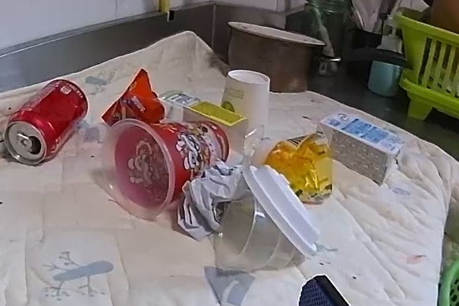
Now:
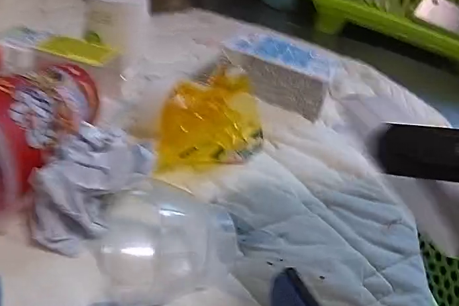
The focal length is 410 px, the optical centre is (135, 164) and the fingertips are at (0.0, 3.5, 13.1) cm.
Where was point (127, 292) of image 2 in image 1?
[227, 263]
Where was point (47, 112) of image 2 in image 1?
[196, 149]
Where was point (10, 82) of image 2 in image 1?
[174, 127]
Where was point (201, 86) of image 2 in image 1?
[294, 146]
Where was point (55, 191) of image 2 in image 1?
[196, 195]
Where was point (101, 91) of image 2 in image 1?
[230, 144]
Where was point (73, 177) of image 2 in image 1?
[208, 188]
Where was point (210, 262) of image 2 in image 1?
[282, 256]
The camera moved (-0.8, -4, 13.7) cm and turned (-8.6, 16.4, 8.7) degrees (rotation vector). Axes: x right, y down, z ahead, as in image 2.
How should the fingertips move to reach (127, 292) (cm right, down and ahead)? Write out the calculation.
In image 1: (227, 263)
Lens distortion: small
With the camera's turn undone = (227, 263) rotated by (8.6, -16.4, -8.7) degrees = (116, 192)
Parallax in y = 192 - 292 = -100 px
Pixels from centre = 192 - 164 = 28 px
Depth = (focal length * move down - pixels from centre * move ahead) / parallax = (410 * (-4) - 28 * 13.7) / (-100) = (-1640 - 383.6) / (-100) = -2023.6 / (-100) = 20.2 cm
Right of the camera ≈ -0.4 cm
Down from the camera ≈ 6.5 cm
Offset = (right, down, depth) - fingertips = (-0.4, 6.5, 20.2) - (0.0, 3.5, 13.1) = (-0.4, 3.0, 7.1) cm
Between the fingers? no
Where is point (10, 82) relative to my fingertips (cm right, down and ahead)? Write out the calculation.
In image 1: (174, 127)
Lens distortion: too large to triangulate
Depth by eye ≈ 22.7 cm
Right of the camera ≈ -7.2 cm
Down from the camera ≈ -4.8 cm
Offset = (right, down, depth) - fingertips = (-7.2, -4.8, 22.7) - (0.0, 3.5, 13.1) = (-7.2, -8.3, 9.6) cm
Between the fingers? no
